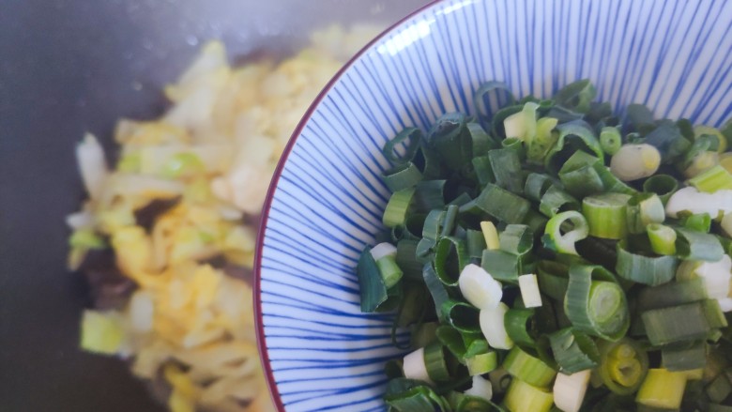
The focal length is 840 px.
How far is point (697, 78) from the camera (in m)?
0.277
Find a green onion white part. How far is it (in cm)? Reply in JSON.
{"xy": [92, 165], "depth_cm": 32.1}
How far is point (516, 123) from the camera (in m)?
0.263
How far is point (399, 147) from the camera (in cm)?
27.3
